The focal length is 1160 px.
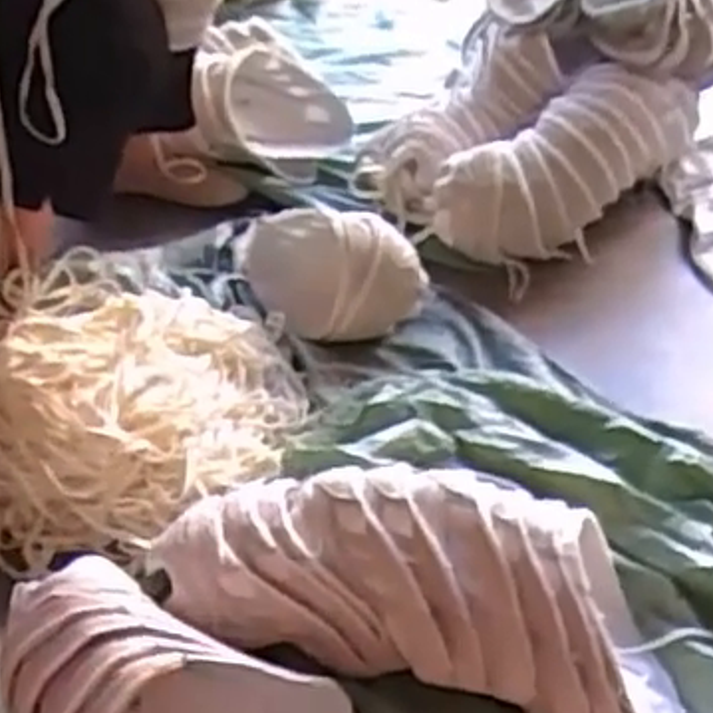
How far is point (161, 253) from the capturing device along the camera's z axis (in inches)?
58.17

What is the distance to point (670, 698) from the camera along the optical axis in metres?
1.004

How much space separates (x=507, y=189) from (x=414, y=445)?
0.439m

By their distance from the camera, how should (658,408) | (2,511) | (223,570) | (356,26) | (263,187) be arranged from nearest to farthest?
(223,570) → (2,511) → (658,408) → (263,187) → (356,26)

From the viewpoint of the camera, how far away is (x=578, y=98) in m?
1.515

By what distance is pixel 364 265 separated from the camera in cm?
137.3

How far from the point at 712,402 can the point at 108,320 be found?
2.214 ft

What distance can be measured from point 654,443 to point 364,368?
1.164 feet

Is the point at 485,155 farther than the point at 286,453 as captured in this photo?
Yes

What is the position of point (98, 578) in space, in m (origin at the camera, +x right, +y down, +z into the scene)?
(-0.209, 0.181, 0.968)

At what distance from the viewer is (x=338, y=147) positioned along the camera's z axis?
1672mm

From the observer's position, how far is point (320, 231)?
4.659 ft

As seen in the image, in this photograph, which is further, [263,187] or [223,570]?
[263,187]

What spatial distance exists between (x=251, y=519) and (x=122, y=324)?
33.0 centimetres

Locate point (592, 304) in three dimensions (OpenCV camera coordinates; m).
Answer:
(0.298, -0.065, 1.453)

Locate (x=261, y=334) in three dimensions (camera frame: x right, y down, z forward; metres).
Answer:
(-0.108, -0.025, 1.340)

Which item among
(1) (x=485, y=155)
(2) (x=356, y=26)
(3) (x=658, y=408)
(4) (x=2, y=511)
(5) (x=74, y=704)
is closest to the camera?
(5) (x=74, y=704)

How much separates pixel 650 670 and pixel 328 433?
1.325ft

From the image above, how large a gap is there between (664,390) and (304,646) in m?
0.538

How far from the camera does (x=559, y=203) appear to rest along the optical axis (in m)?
1.485

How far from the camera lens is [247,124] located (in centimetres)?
165.2

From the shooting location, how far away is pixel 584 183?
4.891ft
